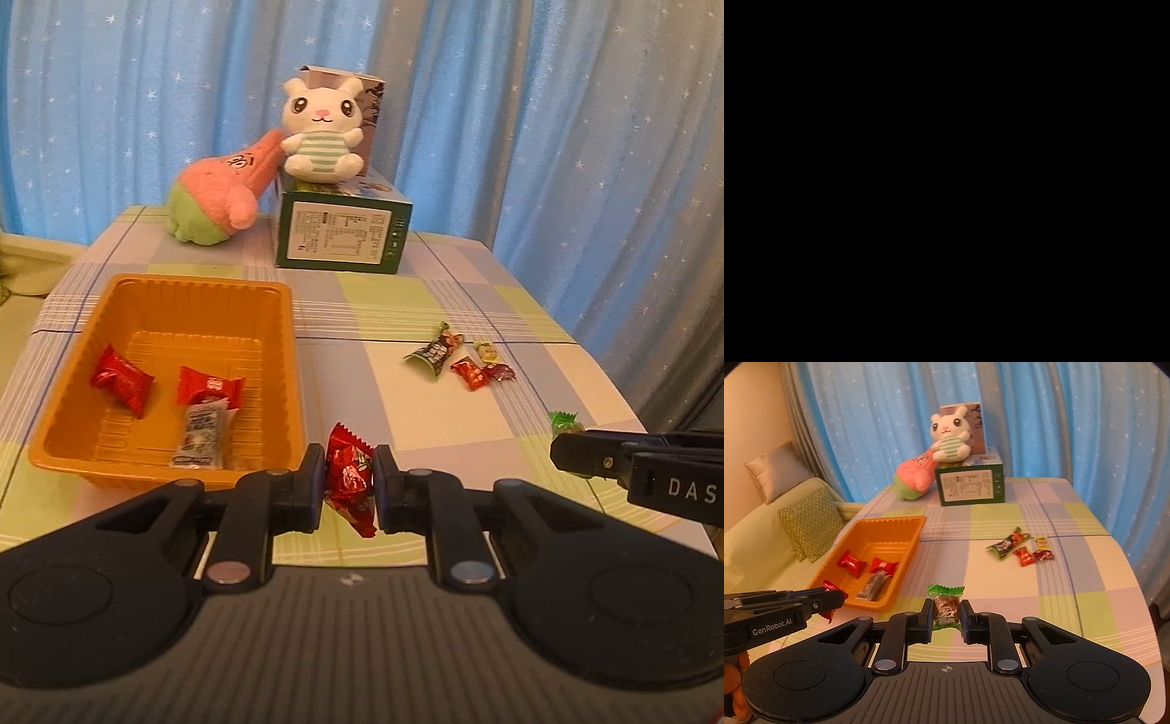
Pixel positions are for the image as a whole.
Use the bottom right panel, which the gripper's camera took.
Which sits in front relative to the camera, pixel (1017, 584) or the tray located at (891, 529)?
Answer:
pixel (1017, 584)
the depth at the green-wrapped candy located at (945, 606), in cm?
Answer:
around 13.8 centimetres
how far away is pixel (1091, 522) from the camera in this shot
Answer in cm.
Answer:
around 47.9 centimetres
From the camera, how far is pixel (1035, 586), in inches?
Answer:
around 14.6 inches
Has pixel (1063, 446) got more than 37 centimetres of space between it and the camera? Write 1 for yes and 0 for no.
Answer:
1
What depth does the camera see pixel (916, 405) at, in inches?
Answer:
around 31.7 inches
